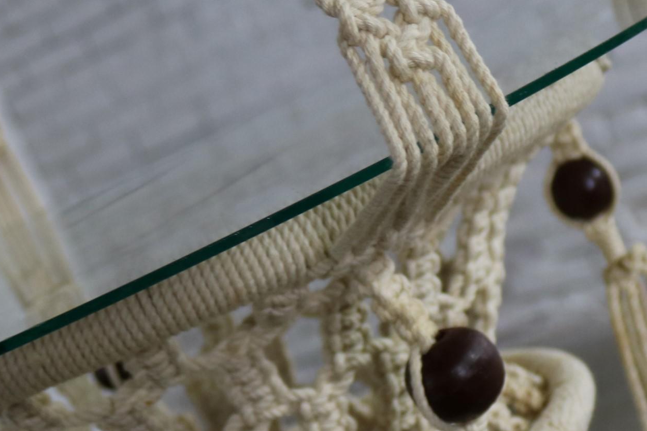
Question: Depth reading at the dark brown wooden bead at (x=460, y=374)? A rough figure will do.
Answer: 37 cm

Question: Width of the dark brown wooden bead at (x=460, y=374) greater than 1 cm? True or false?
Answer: true

